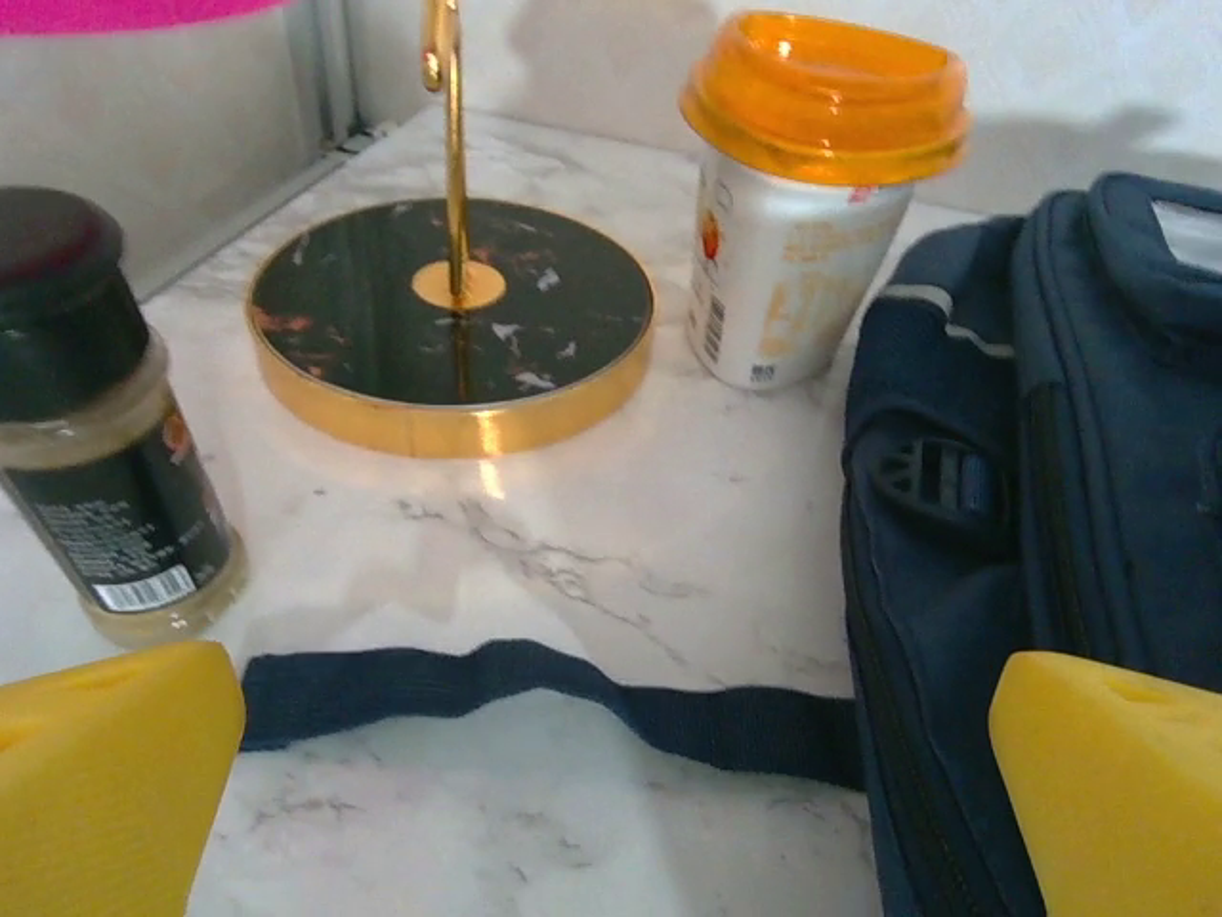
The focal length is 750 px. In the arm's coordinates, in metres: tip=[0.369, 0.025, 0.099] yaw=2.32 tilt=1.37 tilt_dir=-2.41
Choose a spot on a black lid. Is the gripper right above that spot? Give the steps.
Black lid: at (65, 316)
Where the gripper would land: (568, 916)
Offset right in the picture ≈ -0.098 m
Offset up in the picture ≈ 0.060 m
Picture right, in the arm's axes = (cos(yaw), sin(yaw)) = (cos(2.32), sin(2.32)) = (-0.681, 0.732)
Picture up, in the arm's axes = (-sin(yaw), cos(yaw)) = (-0.732, -0.681)
Move = offset right · picture right + offset up · picture up = -0.098 · (-0.681, 0.732) + 0.060 · (-0.732, -0.681) = (0.023, -0.113) m
New position = tip + move = (0.369, 0.025) + (0.023, -0.113) = (0.392, -0.088) m
Distance to move = √(0.023² + (-0.113)²) = 0.115 m
Lined up (within 0.02 m)? 0.115 ≥ 0.02, so no
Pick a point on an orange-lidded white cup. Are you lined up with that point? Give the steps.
Orange-lidded white cup: at (812, 190)
Where the gripper would land: (568, 916)
Offset right in the picture ≈ 0.056 m
Offset up in the picture ≈ 0.167 m
Picture right, in the arm's axes = (cos(yaw), sin(yaw)) = (cos(2.32), sin(2.32)) = (-0.681, 0.732)
Picture up, in the arm's axes = (-sin(yaw), cos(yaw)) = (-0.732, -0.681)
Move = offset right · picture right + offset up · picture up = 0.056 · (-0.681, 0.732) + 0.167 · (-0.732, -0.681) = (-0.160, -0.073) m
New position = tip + move = (0.369, 0.025) + (-0.160, -0.073) = (0.209, -0.048) m
Distance to move = √((-0.160)² + (-0.073)²) = 0.176 m
Lined up (within 0.02 m)? 0.176 ≥ 0.02, so no
